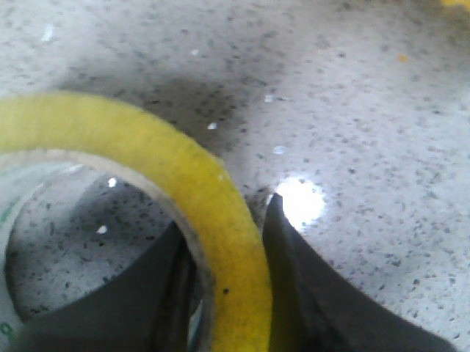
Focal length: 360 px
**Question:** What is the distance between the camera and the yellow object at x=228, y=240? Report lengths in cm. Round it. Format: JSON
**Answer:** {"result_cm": 9}

